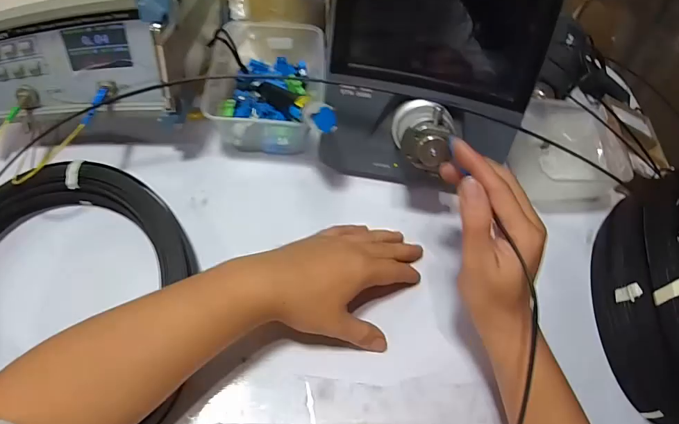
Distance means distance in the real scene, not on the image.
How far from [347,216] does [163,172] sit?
0.204 meters

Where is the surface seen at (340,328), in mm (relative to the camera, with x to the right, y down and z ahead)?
(3, 93, 339)

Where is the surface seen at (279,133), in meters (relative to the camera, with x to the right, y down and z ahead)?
(-0.061, -0.085, 0.453)

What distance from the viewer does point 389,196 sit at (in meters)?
0.471

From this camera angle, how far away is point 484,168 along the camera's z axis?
0.305 meters

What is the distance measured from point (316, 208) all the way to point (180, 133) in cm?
18.3

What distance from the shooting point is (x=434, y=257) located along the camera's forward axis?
437mm

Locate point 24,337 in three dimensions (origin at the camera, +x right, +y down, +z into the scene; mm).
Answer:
(-314, 118, 330)

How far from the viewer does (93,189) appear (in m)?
0.384

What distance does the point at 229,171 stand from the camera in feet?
1.495

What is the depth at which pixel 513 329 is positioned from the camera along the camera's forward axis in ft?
1.014

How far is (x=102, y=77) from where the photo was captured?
376 millimetres

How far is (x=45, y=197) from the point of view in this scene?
371 millimetres

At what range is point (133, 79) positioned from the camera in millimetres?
384
